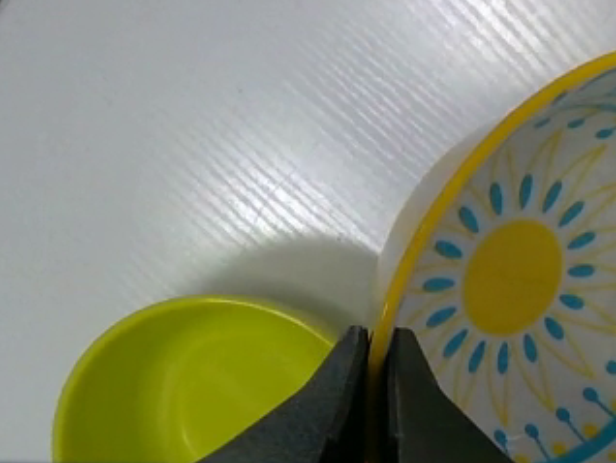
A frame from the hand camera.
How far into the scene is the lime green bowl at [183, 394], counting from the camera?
28.4 centimetres.

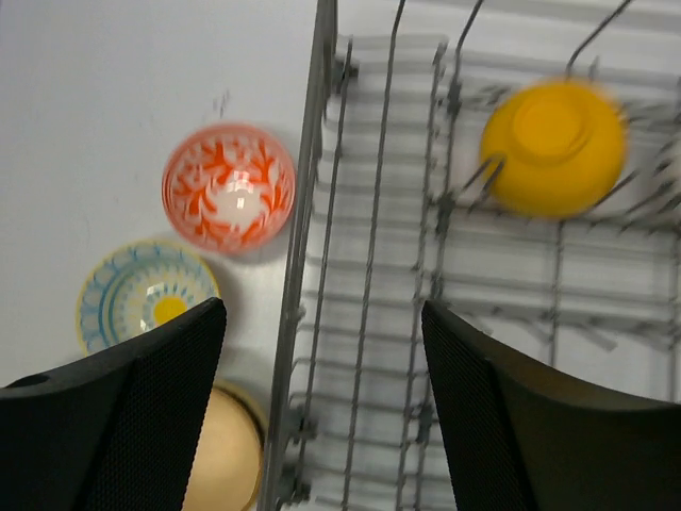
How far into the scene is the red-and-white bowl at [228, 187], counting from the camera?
39.9 centimetres.

